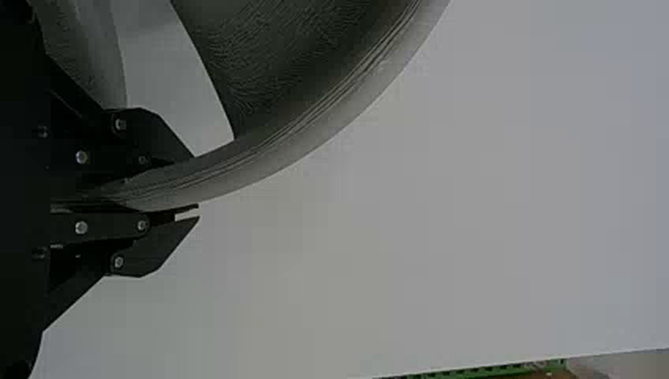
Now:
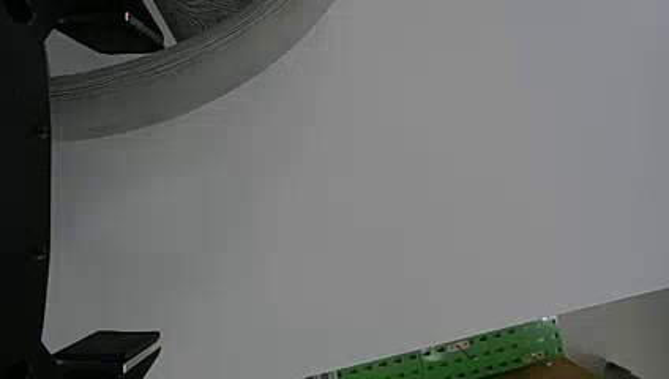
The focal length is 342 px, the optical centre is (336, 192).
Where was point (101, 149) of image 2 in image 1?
hidden
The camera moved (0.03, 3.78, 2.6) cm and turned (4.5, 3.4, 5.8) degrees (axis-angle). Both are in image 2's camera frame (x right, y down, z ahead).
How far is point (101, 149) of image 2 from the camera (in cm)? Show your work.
In image 1: hidden, so can't triangulate
Depth by eye ≈ 19.9 cm
